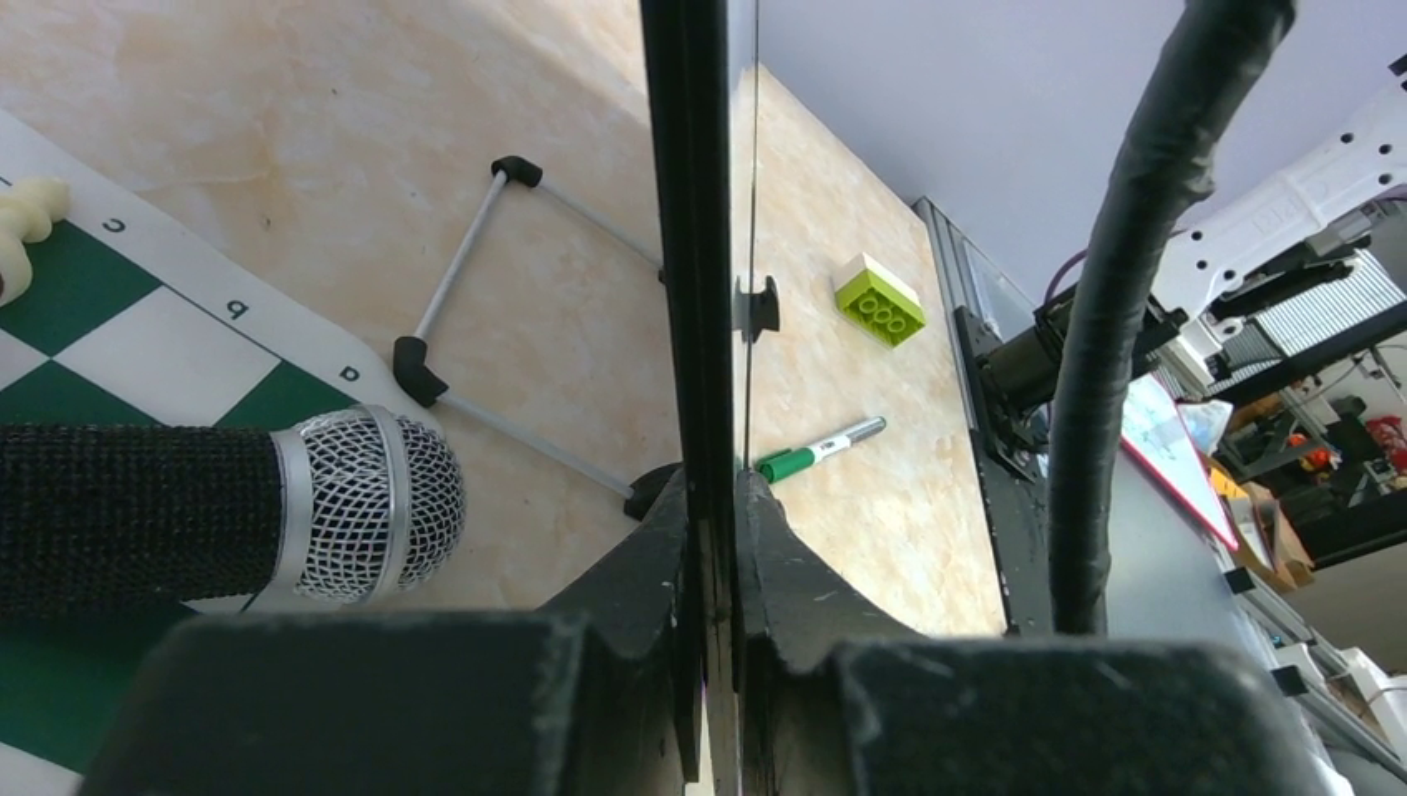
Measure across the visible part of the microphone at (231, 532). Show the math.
Actual size ≈ 3.7 cm
Edges: (226, 429), (234, 595)
Apparent size = √((234 − 226)² + (595 − 429)²) = 166 px
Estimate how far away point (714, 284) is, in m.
0.073
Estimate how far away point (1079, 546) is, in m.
0.096
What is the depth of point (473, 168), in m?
0.331
